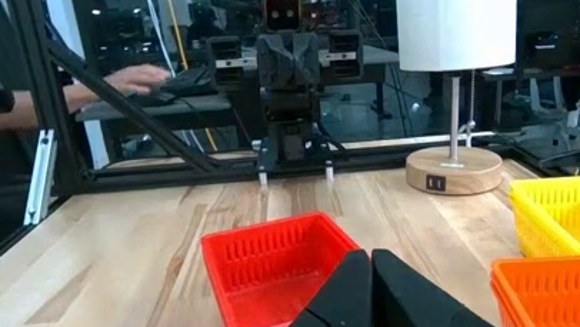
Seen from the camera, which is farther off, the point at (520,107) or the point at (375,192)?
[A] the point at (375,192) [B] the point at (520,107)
B
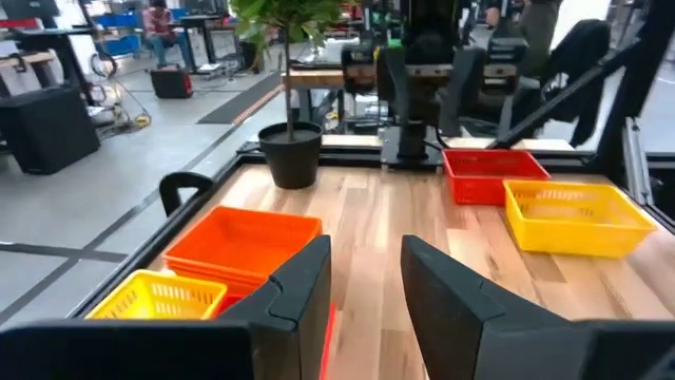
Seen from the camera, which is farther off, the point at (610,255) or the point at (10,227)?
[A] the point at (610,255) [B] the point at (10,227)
B
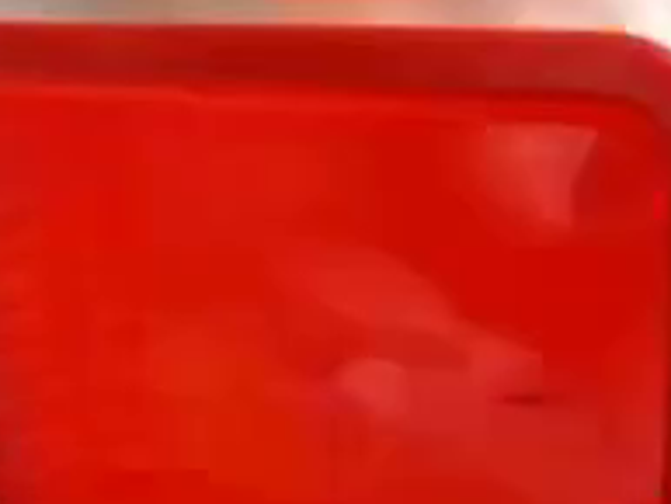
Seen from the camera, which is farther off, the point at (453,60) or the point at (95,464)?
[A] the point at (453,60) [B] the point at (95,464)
B
